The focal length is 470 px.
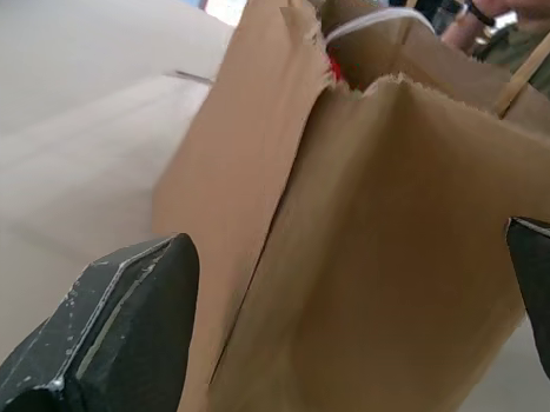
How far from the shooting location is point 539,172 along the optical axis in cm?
9.1

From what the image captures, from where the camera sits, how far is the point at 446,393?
111mm

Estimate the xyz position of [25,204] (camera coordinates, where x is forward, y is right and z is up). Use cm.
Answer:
(25.1, -13.1, 0.1)

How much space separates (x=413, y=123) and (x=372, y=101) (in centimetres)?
1.1

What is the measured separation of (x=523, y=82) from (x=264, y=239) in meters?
0.084

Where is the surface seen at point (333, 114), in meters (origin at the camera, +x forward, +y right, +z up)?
(0.094, 0.012, 0.018)

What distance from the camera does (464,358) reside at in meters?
0.107

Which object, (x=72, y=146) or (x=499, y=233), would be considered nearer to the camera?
(x=499, y=233)

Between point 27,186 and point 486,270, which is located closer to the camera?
point 486,270

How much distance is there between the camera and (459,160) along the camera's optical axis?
97mm

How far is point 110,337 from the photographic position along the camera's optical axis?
2.42 inches

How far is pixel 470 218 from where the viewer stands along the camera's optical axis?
10.0 centimetres

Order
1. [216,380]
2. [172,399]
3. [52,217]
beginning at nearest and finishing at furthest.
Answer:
[172,399], [216,380], [52,217]

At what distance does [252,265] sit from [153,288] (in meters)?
0.036

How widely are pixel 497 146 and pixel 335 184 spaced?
3.4cm

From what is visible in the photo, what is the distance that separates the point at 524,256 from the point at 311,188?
0.147 ft

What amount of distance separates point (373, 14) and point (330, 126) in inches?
5.34

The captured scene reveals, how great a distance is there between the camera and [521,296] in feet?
0.318

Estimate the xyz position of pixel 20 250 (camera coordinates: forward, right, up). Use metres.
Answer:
(0.223, -0.118, -0.021)

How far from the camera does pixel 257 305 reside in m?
0.109

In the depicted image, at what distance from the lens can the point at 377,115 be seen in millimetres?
96

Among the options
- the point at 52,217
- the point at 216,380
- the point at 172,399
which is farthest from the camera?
the point at 52,217
